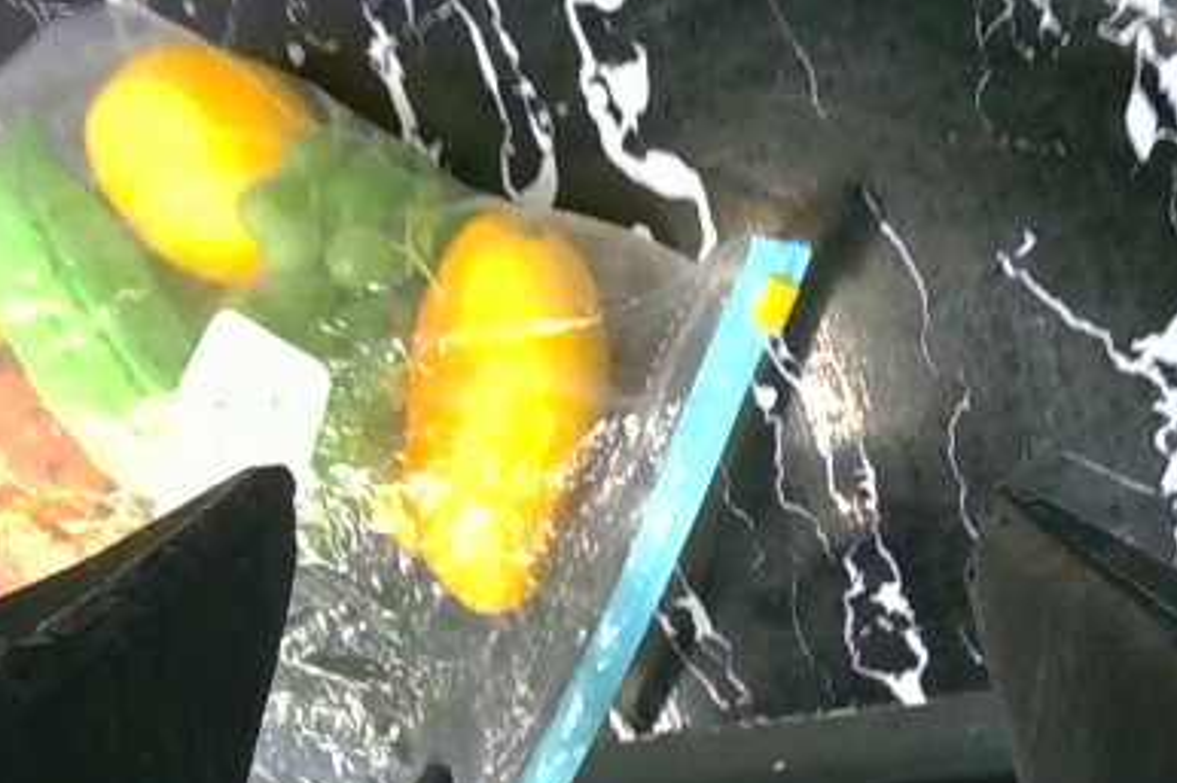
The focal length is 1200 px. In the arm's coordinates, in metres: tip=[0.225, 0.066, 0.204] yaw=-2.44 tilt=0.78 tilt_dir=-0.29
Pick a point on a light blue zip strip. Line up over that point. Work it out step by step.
Light blue zip strip: at (733, 351)
Where the gripper would land: (975, 265)
Offset right in the picture ≈ -0.054 m
Offset up in the picture ≈ -0.022 m
Picture right, in the arm's axes = (cos(yaw), sin(yaw)) = (cos(-2.44), sin(-2.44)) = (-0.764, -0.645)
Picture up, in the arm's axes = (-sin(yaw), cos(yaw)) = (0.645, -0.764)
Move = offset right × picture right + offset up × picture up = -0.054 × (-0.764, -0.645) + (-0.022) × (0.645, -0.764) = (0.027, 0.052) m
Goal = tip + move = (0.225, 0.066) + (0.027, 0.052) = (0.252, 0.118) m
Length of the move = √(0.027² + 0.052²) = 0.059 m
Lined up before moving (within 0.02 m)? 0.059 ≥ 0.02, so no
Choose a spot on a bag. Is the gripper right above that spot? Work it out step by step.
Bag: at (205, 278)
Where the gripper would land: (975, 265)
Offset right in the picture ≈ -0.191 m
Offset up in the picture ≈ -0.004 m
Picture right, in the arm's axes = (cos(yaw), sin(yaw)) = (cos(-2.44), sin(-2.44)) = (-0.764, -0.645)
Picture up, in the arm's axes = (-sin(yaw), cos(yaw)) = (0.645, -0.764)
Move = offset right × picture right + offset up × picture up = -0.191 × (-0.764, -0.645) + (-0.004) × (0.645, -0.764) = (0.143, 0.126) m
Goal = tip + move = (0.225, 0.066) + (0.143, 0.126) = (0.368, 0.192) m
Length of the move = √(0.143² + 0.126²) = 0.191 m
Lined up (within 0.02 m)? 0.191 ≥ 0.02, so no
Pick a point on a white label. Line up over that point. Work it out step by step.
White label: at (251, 397)
Where the gripper would land: (975, 265)
Offset right in the picture ≈ -0.168 m
Offset up in the picture ≈ -0.033 m
Picture right, in the arm's axes = (cos(yaw), sin(yaw)) = (cos(-2.44), sin(-2.44)) = (-0.764, -0.645)
Picture up, in the arm's axes = (-sin(yaw), cos(yaw)) = (0.645, -0.764)
Move = offset right × picture right + offset up × picture up = -0.168 × (-0.764, -0.645) + (-0.033) × (0.645, -0.764) = (0.107, 0.134) m
Goal = tip + move = (0.225, 0.066) + (0.107, 0.134) = (0.332, 0.200) m
Length of the move = √(0.107² + 0.134²) = 0.171 m
Lined up before moving (within 0.02 m)? 0.171 ≥ 0.02, so no
